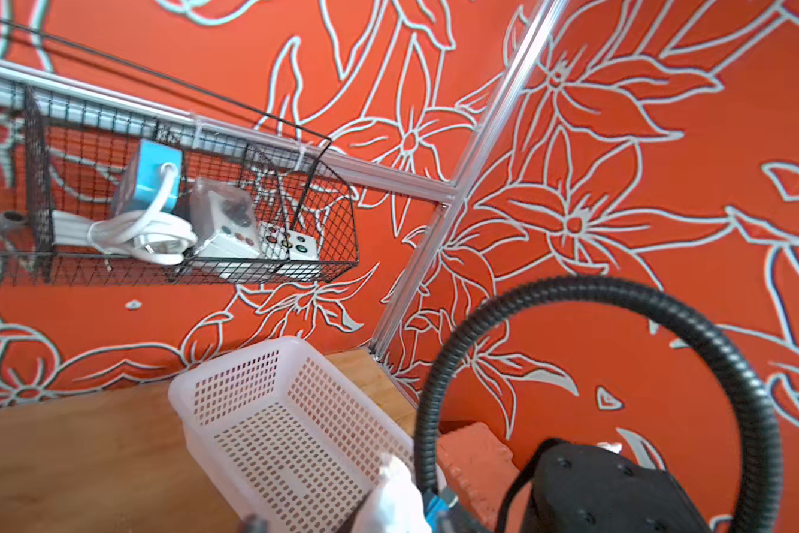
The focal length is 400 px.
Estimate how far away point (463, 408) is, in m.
0.875
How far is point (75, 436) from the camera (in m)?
0.531
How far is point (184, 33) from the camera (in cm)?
42.4
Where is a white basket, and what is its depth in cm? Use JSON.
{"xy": [289, 436], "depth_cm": 66.7}
